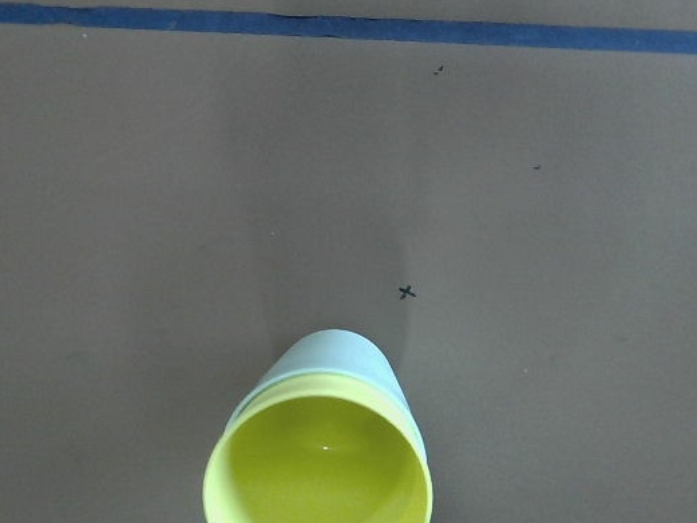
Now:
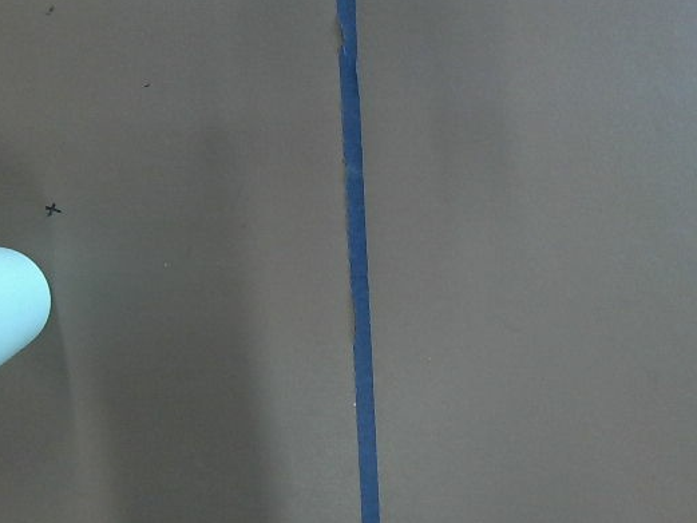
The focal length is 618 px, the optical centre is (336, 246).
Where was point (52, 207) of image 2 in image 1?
[407, 290]
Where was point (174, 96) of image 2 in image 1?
[567, 184]
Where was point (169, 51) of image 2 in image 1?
[570, 131]
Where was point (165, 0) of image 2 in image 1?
[575, 72]
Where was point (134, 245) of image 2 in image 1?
[493, 344]
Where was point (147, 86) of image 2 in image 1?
[538, 168]
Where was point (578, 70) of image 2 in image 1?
out of view
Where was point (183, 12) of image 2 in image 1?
[595, 88]
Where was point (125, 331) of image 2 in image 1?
[467, 435]
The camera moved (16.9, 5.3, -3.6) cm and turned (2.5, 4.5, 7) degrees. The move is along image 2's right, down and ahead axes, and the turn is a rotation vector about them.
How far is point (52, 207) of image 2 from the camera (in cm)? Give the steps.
In image 1: (407, 290)
Lens distortion: small
Corrected for the turn = (407, 290) rotated by (-2.5, -4.5, -7) degrees = (365, 311)
Disparity in x = 365 - 52 = 313 px
Pixels from centre = 365 - 336 = 29 px
Depth = (focal length * move right - pixels from centre * move ahead) / disparity = (618 * 16.9 - 29 * (-3.6)) / 313 = (10444.2 - (-104.4)) / 313 = 10548.6 / 313 = 33.7 cm
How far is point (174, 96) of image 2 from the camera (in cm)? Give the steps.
In image 1: (567, 184)
Lens distortion: small
Corrected for the turn = (567, 184) rotated by (-2.5, -4.5, -7) degrees = (505, 188)
Disparity in x = 505 - 174 = 331 px
Pixels from centre = 505 - 336 = 169 px
Depth = (focal length * move right - pixels from centre * move ahead) / disparity = (618 * 16.9 - 169 * (-3.6)) / 331 = (10444.2 - (-608.4)) / 331 = 11052.6 / 331 = 33.4 cm
